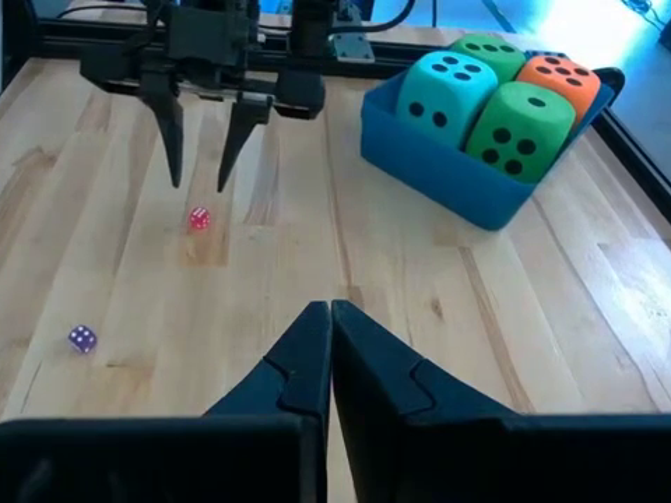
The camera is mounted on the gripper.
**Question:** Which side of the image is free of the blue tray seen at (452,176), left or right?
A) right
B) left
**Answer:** B

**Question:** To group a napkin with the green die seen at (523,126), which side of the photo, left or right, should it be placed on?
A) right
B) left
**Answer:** A

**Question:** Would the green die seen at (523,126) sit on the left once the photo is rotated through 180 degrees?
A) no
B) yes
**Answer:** B

